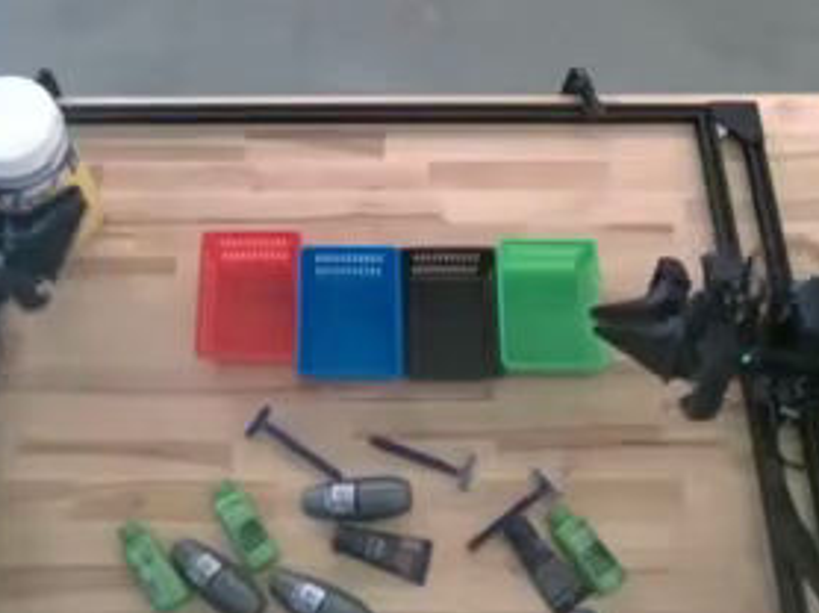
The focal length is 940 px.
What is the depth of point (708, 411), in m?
0.79
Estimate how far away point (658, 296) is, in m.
0.88
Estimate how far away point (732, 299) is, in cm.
80.2
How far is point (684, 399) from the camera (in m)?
0.81
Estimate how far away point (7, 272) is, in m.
0.78
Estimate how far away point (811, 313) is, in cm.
78.3
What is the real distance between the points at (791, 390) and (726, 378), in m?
0.18
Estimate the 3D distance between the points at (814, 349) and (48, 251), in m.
0.67
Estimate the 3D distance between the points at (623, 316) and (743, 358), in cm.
11.0
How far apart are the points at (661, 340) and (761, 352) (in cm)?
8.9
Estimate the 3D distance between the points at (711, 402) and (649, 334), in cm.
8.0
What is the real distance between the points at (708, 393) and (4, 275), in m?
0.60
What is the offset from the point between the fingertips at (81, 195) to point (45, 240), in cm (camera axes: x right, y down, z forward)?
-2.1, 4.2, -3.8
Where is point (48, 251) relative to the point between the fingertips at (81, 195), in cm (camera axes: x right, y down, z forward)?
-2.0, 5.2, -3.4
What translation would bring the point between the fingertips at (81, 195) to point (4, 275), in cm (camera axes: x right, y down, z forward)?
-3.7, 7.1, -9.9
